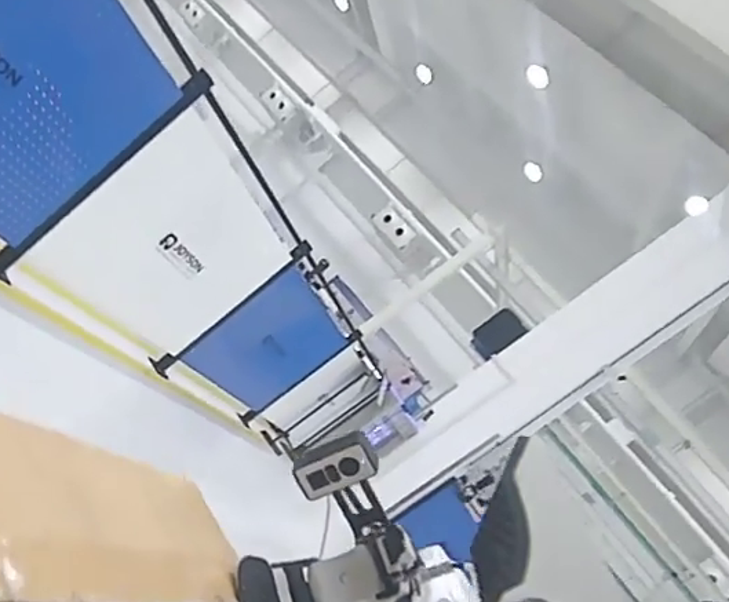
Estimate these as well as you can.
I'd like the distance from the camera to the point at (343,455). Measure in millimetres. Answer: 547
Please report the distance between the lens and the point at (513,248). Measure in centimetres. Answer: 908.4
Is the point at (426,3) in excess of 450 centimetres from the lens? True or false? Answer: True
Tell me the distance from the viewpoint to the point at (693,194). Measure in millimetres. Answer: 8377
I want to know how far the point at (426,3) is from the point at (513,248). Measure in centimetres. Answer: 336.2
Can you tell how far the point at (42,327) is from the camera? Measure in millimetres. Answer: 2664
